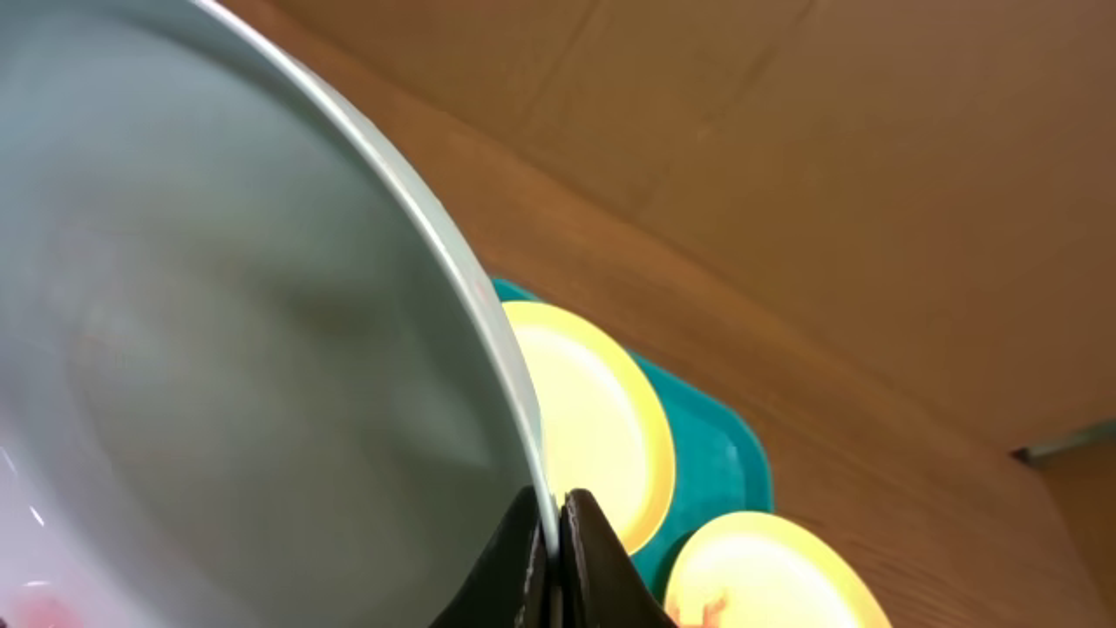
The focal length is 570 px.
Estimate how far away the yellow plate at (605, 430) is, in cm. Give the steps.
True span ≈ 17.3 cm
Opposite edges: (573, 314), (633, 551)
Span in the image = √((633 - 573)² + (551 - 314)²) = 244 px
Distance = focal length × true span / span in the image = 570 × 17.3 / 244 = 40.4 cm
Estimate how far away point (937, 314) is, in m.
0.626
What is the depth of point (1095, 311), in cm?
59.3
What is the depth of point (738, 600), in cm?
38.2
